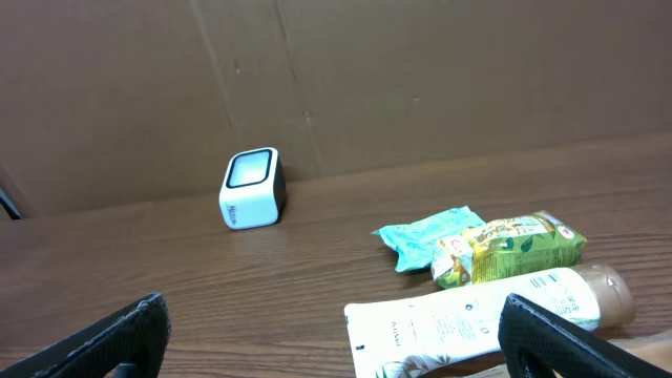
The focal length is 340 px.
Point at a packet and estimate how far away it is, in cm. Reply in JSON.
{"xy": [511, 247], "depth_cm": 30.2}
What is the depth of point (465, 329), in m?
0.255
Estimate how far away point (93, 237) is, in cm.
64.5
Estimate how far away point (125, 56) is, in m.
0.631
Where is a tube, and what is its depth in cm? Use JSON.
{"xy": [414, 335], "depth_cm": 26.2}
